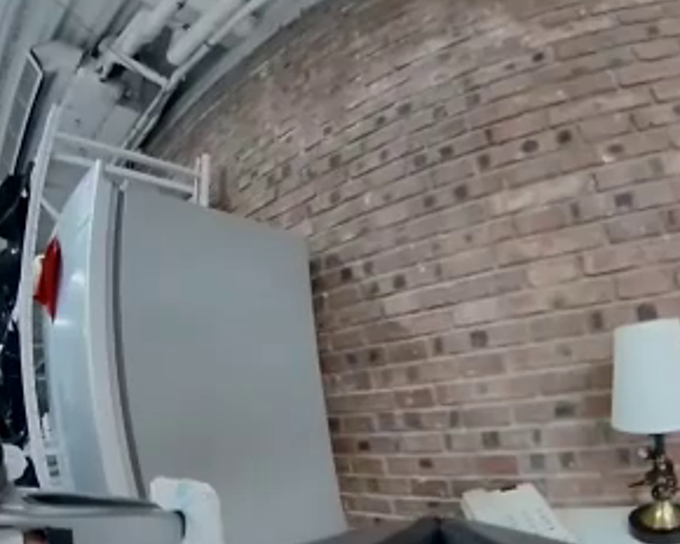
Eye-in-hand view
> When you look at this photo, can you tell me which of the two, the spot at <134, 331> or the spot at <289, 338>, is positioned farther away from the camera that took it? Use a full sentence.
Of the spot at <134, 331> and the spot at <289, 338>, the one sitting further away is the spot at <289, 338>.
> distance camera the spot at <495, 17>
Use mm. Use a full sentence.
The spot at <495, 17> appears at a camera distance of 840 mm.
> What's the distance from my viewpoint to the spot at <263, 238>? Use mm. Use a full sentence.
Along the camera's viewing axis, the spot at <263, 238> is 900 mm out.
> At what distance from the camera does the spot at <338, 521> appear? Use mm. Use a full sentence.
The distance between the lens and the spot at <338, 521> is 804 mm.
> What's the depth to the spot at <273, 273>? Use mm. Use a full sentence.
Along the camera's viewing axis, the spot at <273, 273> is 899 mm out.
> Camera-to-spot at <341, 202> range? Use mm. Use a full sentence.
The spot at <341, 202> has a depth from the camera of 1054 mm.
> Please give distance of the spot at <289, 338> from the spot at <338, 521>. Use mm. Use a full sentence.
A string stretched from the spot at <289, 338> to the spot at <338, 521> would measure 502 mm.
